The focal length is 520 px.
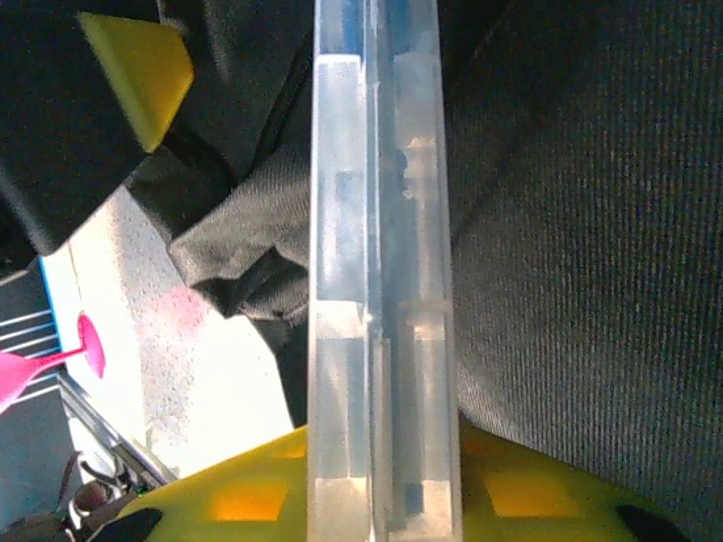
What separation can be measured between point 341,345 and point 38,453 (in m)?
0.853

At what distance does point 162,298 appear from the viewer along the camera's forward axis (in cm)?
39.7

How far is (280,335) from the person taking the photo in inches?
8.49

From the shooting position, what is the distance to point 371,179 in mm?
65

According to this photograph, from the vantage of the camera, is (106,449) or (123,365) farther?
(106,449)

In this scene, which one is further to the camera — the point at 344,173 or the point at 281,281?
the point at 281,281

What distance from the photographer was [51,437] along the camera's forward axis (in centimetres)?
74.6

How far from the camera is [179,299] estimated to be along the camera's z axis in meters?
0.376

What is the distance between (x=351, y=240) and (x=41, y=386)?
2.660ft

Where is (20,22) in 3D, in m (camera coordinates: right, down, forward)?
(-0.074, -0.054, 0.112)

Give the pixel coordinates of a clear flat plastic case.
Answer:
(377, 202)

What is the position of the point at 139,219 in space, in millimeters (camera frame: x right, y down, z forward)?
(-166, -38, 389)

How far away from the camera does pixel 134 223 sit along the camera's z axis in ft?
1.312

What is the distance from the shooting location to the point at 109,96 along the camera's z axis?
0.441 feet

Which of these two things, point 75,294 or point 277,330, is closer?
point 277,330

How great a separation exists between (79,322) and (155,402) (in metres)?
0.182

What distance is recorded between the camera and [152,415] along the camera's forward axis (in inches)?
18.98
